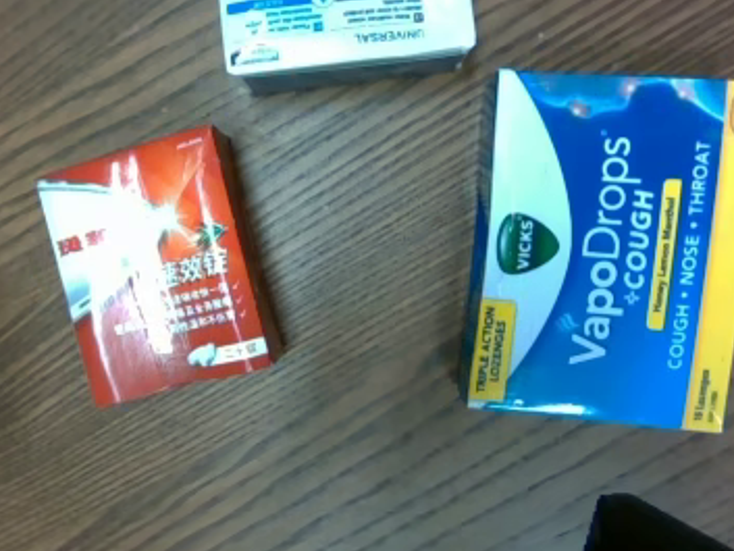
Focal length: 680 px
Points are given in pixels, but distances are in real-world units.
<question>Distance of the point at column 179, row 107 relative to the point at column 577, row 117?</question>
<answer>14 cm</answer>
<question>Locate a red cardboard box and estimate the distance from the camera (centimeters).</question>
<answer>column 159, row 269, 23 cm</answer>
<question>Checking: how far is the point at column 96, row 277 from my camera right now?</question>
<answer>23 cm</answer>
